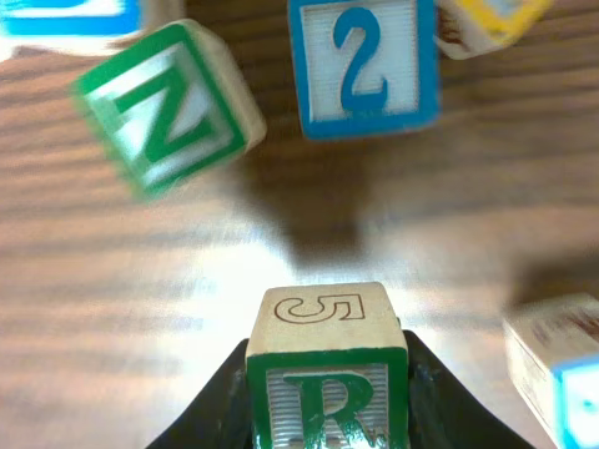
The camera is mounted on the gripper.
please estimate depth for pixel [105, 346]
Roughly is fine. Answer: 6 in
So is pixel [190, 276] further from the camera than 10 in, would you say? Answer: No
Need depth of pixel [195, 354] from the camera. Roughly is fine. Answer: 6 in
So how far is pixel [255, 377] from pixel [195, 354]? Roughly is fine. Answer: 3 in
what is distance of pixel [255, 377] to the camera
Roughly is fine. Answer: 3 in
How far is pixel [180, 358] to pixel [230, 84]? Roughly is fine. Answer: 4 in
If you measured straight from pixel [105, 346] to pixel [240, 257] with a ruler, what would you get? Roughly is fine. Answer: 2 in
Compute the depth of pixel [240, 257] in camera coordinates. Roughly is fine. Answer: 5 in
